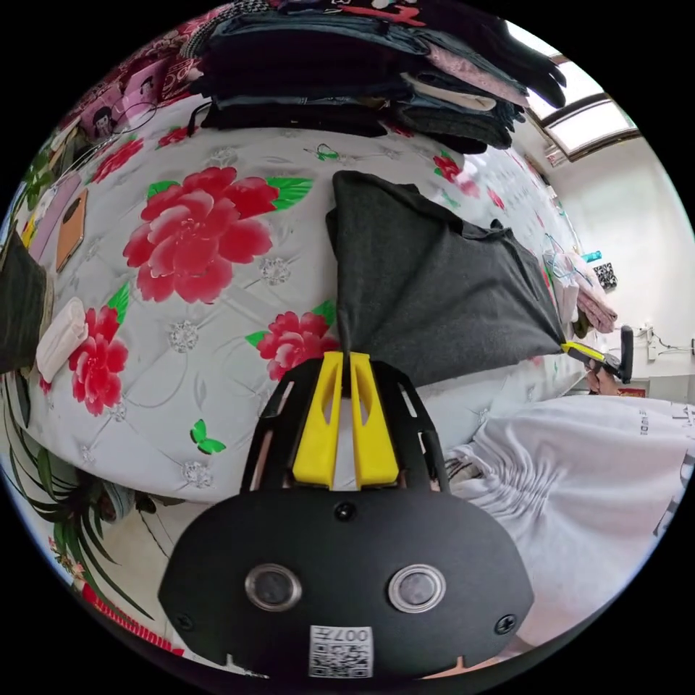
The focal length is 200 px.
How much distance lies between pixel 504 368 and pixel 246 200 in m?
0.498

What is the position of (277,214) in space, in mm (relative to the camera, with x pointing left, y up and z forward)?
(89, 173, 211)

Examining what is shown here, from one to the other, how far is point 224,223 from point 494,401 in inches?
19.15

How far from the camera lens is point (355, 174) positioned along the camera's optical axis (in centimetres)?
23.9

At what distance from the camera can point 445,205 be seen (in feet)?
1.029

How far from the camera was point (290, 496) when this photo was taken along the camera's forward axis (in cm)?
4.9

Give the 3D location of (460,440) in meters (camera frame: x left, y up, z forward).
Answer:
(-0.170, -0.133, 0.266)

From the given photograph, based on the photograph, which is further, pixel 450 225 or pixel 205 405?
pixel 450 225

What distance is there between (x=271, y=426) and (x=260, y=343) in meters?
0.144

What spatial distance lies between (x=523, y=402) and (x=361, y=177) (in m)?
0.522

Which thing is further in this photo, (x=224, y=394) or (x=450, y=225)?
(x=450, y=225)

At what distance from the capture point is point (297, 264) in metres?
0.217

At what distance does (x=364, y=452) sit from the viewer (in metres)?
0.068

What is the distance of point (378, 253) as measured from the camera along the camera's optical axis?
9.66 inches

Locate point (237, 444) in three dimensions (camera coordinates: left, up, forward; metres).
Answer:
(0.115, -0.093, 0.178)

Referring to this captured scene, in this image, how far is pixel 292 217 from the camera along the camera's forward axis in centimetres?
21.7

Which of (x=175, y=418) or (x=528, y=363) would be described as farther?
(x=528, y=363)

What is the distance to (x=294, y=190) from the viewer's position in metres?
0.219

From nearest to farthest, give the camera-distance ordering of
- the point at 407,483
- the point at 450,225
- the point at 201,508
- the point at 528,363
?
the point at 407,483
the point at 201,508
the point at 450,225
the point at 528,363

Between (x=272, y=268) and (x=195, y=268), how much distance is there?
92 millimetres

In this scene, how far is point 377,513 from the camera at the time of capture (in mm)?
45

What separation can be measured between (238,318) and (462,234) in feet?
1.262

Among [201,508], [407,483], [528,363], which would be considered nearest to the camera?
[407,483]
